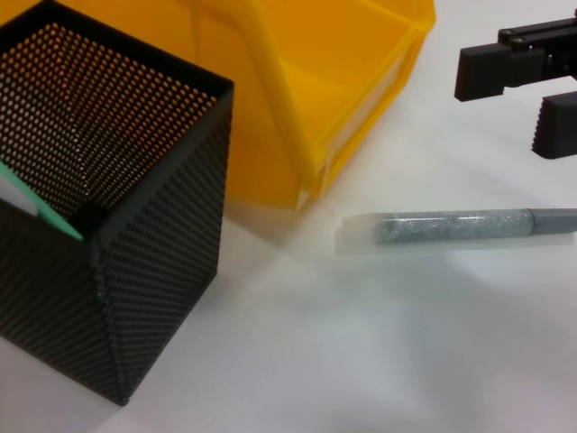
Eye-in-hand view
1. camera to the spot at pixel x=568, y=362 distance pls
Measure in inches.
9.8 inches
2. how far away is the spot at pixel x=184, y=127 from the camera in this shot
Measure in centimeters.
19.1 centimeters
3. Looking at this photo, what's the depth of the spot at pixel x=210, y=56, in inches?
8.2 inches
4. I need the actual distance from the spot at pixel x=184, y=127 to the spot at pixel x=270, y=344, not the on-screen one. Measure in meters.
0.100 meters
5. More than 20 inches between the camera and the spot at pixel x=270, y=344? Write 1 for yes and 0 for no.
0
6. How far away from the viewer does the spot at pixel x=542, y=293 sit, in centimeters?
27.0 centimeters
